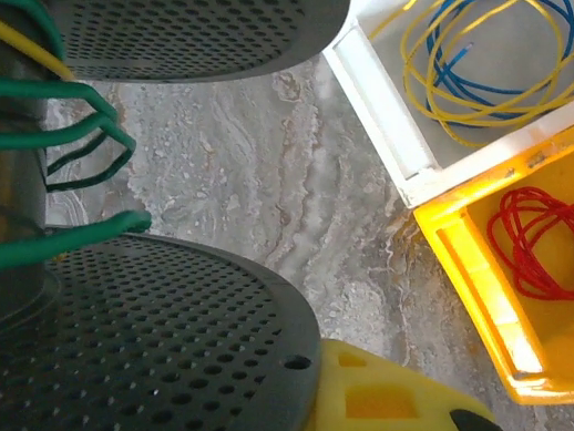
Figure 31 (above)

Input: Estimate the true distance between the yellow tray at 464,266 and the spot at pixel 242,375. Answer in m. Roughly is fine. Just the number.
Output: 0.19
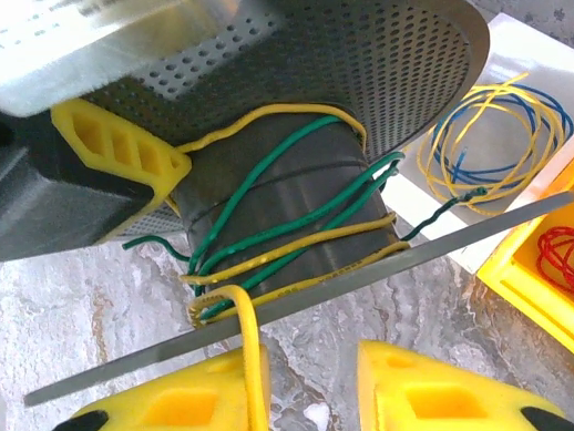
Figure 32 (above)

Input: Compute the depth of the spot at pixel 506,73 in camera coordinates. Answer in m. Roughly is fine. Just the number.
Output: 0.37
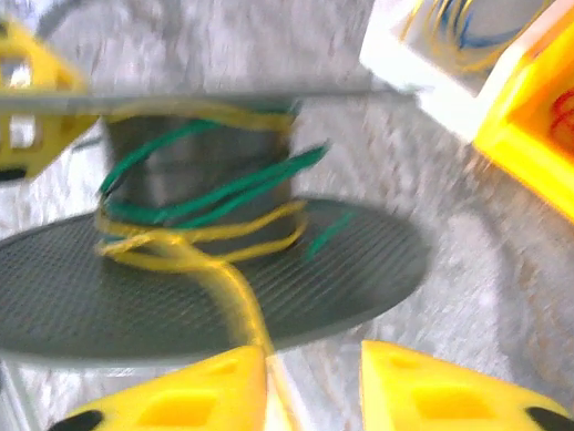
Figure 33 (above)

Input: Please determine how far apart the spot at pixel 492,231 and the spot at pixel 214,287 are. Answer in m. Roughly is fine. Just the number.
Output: 0.24
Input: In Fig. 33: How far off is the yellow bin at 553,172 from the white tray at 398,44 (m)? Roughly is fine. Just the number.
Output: 0.15
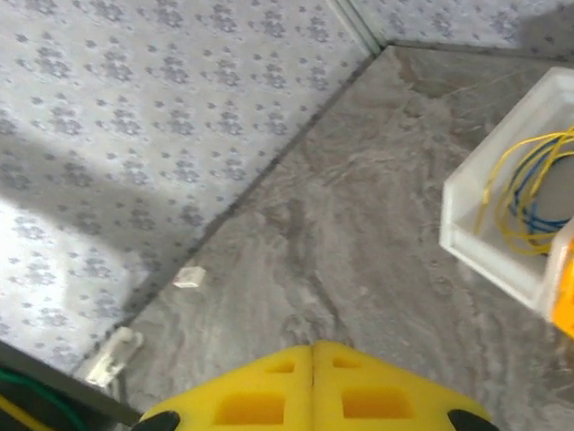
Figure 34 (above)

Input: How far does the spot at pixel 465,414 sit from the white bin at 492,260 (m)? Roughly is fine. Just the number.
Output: 0.31
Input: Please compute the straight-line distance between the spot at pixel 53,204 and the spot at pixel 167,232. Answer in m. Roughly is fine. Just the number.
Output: 0.19
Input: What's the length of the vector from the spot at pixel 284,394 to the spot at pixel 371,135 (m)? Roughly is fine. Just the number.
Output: 0.59
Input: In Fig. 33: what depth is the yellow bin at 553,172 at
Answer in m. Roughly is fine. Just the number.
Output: 0.26
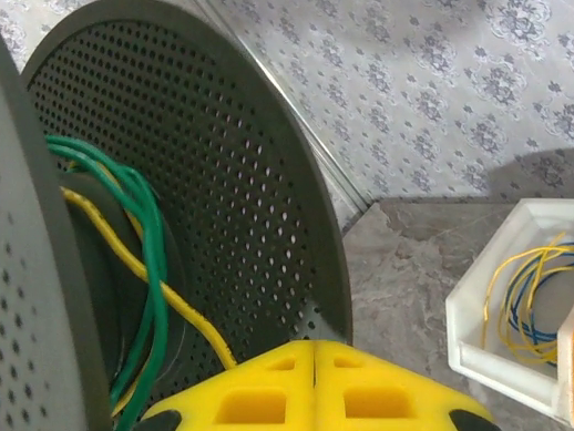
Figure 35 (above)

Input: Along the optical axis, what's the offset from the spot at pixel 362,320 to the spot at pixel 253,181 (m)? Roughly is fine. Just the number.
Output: -0.48
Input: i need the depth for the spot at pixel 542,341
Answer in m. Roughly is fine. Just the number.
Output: 0.37
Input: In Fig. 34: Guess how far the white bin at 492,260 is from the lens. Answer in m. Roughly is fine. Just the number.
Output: 0.34
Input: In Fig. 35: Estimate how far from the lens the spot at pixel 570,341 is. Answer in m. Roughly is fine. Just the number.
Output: 0.29
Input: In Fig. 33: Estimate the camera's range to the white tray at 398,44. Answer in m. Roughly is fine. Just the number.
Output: 0.33
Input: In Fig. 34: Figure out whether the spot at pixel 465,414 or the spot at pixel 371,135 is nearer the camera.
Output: spot at pixel 465,414
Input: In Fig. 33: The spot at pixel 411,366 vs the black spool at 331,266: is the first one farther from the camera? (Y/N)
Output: N
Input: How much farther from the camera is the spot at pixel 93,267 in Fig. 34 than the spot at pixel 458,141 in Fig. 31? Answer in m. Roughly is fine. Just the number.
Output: 0.52
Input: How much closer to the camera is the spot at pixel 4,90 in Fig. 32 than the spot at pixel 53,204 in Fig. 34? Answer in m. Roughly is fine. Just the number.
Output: 0.66
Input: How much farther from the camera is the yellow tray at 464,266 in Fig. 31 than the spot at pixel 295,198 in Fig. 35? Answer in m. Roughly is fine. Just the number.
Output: 0.12
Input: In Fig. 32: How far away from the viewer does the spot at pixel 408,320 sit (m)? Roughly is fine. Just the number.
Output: 0.34
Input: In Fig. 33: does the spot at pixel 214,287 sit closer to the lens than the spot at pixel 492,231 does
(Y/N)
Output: Y
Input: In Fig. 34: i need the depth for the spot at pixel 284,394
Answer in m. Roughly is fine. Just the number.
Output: 0.07
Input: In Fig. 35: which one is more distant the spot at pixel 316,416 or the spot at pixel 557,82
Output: spot at pixel 557,82
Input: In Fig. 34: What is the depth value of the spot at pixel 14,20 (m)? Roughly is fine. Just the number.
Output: 0.61
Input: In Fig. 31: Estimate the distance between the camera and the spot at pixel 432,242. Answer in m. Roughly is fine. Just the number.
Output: 0.24
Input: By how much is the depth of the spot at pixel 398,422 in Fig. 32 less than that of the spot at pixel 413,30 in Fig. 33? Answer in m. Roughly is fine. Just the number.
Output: 0.28
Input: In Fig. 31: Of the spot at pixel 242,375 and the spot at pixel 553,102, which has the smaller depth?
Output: spot at pixel 242,375
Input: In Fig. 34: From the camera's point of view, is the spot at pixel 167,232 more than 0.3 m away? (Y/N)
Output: Y
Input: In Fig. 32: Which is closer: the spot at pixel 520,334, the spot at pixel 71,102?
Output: spot at pixel 71,102
